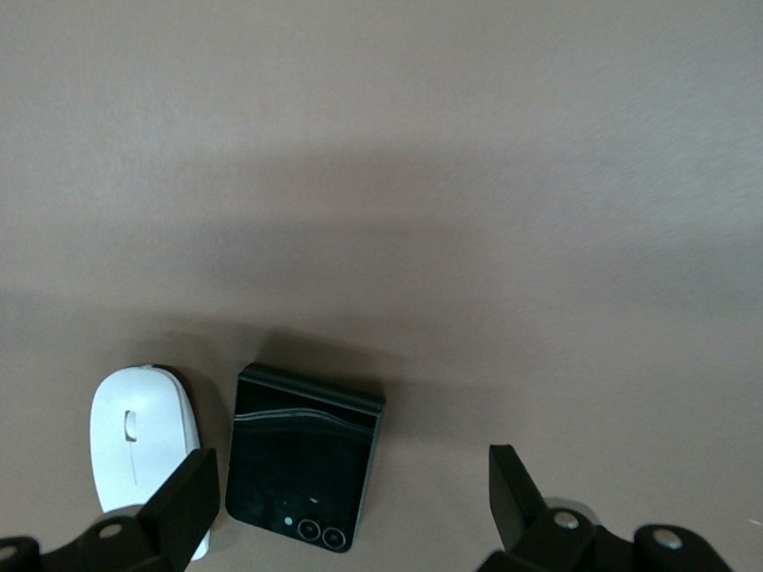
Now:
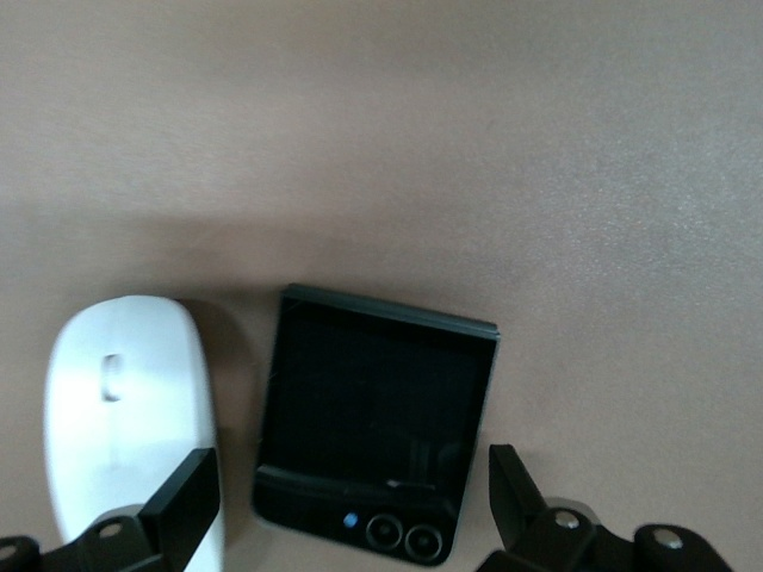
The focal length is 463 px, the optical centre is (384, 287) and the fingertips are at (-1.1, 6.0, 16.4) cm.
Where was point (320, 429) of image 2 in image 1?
[266, 464]
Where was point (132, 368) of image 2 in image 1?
[144, 421]
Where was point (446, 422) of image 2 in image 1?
[346, 464]
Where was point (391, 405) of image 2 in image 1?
[311, 452]
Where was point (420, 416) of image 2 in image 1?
[330, 459]
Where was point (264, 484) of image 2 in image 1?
[232, 496]
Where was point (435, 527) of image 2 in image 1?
[340, 529]
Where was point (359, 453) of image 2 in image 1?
[292, 481]
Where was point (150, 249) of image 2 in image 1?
[152, 331]
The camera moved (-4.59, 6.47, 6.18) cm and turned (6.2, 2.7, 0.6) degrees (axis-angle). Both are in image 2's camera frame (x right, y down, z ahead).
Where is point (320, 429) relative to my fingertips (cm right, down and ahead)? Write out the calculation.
Match in image 1: (266, 464)
Lens distortion: small
Without the rotation = (266, 464) rotated by (-6.2, -2.7, -0.6) degrees = (238, 529)
Parallax in y = 529 - 429 = 100 px
Pixels from centre = 529 - 287 = 242 px
Depth = (focal length * move down - pixels from centre * move ahead) / parallax = (463 * 6.47 - 242 * 6.18) / 100 = (2995.61 - 1495.56) / 100 = 1500.05 / 100 = 15.0 cm
Right of the camera = (x - centre x) * depth / focal length = (320 - 384) * 15.0 / 463 = -2.1 cm
Down from the camera = (y - centre y) * depth / focal length = (429 - 287) * 15.0 / 463 = 4.6 cm
Offset = (right, down, depth) - fingertips = (-2.1, 4.6, 15.0) - (-1.1, 6.0, 16.4) = (-1.0, -1.4, -1.4) cm
Would the fingertips close on that exact spot? maybe
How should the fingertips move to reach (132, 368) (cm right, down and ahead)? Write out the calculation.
Match in image 1: (144, 421)
Lens distortion: small
Without the rotation = (144, 421) rotated by (-6.2, -2.7, -0.6) degrees = (107, 485)
Parallax in y = 485 - 368 = 117 px
Pixels from centre = 485 - 287 = 198 px
Depth = (focal length * move down - pixels from centre * move ahead) / parallax = (463 * 6.47 - 198 * 6.18) / 117 = (2995.61 - 1223.64) / 117 = 1771.97 / 117 = 15.1 cm
Right of the camera = (x - centre x) * depth / focal length = (132 - 384) * 15.1 / 463 = -8.2 cm
Down from the camera = (y - centre y) * depth / focal length = (368 - 287) * 15.1 / 463 = 2.6 cm
Offset = (right, down, depth) - fingertips = (-8.2, 2.6, 15.1) - (-1.1, 6.0, 16.4) = (-7.1, -3.4, -1.3) cm
Would the fingertips close on that exact spot? no
